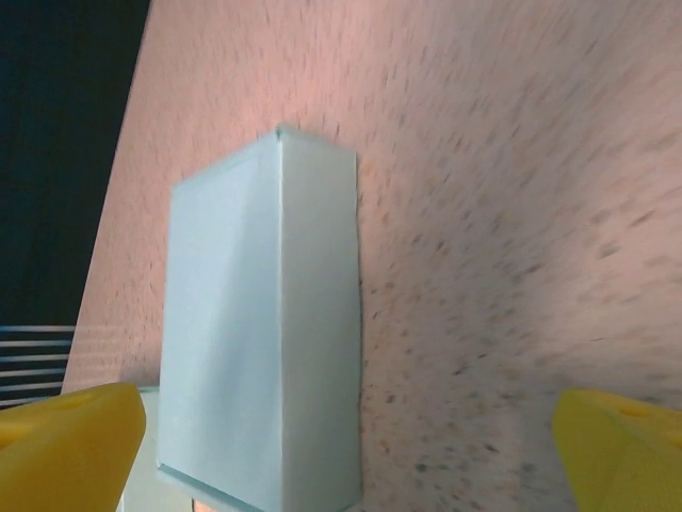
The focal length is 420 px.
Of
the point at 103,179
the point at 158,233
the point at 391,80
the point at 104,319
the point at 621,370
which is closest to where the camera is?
the point at 621,370

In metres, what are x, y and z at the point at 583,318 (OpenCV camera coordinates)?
(0.071, 0.018, 0.121)

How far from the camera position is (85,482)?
0.076 meters

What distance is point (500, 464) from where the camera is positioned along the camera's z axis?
13.2 cm

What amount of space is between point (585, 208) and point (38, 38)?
475 millimetres

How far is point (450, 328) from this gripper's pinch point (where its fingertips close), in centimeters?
6.9

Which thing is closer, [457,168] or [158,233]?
[457,168]

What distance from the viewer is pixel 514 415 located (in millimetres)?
131

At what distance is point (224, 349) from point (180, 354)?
41 millimetres

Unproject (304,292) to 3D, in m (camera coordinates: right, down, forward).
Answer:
(-0.014, 0.015, 0.162)

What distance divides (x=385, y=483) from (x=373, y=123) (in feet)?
0.498

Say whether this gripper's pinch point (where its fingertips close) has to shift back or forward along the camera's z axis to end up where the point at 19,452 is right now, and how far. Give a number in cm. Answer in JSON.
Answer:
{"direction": "back", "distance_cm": 3.0}

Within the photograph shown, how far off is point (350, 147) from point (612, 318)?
129 mm

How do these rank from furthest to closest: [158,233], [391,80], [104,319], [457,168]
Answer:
[104,319] > [158,233] > [391,80] > [457,168]

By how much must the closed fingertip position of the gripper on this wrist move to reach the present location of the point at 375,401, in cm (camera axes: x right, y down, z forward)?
(1.3, 2.5, 7.6)

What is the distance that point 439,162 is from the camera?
0.161m

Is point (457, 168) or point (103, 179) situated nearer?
point (457, 168)

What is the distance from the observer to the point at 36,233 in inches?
16.91

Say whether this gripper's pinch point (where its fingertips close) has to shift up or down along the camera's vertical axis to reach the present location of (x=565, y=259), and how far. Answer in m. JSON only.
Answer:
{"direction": "up", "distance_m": 0.033}

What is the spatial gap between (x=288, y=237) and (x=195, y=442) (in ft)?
0.343

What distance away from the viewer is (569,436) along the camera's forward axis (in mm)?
88

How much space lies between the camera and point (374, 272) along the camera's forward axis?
178 millimetres

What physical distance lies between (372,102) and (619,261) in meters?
0.122

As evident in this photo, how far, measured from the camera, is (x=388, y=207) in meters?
0.177

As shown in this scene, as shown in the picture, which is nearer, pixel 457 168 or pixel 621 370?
pixel 621 370

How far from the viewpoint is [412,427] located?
156mm

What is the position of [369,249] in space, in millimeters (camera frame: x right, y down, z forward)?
(12, -3, 182)
